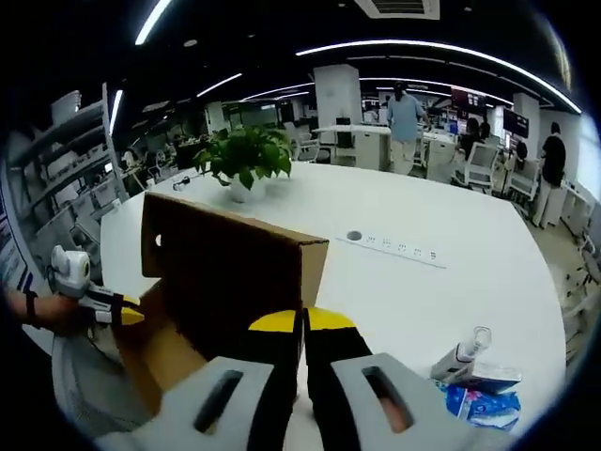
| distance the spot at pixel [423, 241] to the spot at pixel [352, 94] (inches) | 216.1 |
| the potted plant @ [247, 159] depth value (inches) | 24.6 |
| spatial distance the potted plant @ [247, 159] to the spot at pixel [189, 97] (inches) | 233.6 |
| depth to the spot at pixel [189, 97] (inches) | 168.9 |
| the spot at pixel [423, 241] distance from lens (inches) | 17.6 |
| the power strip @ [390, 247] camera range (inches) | 17.6 |
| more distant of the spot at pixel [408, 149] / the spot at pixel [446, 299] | spot at pixel [408, 149] |
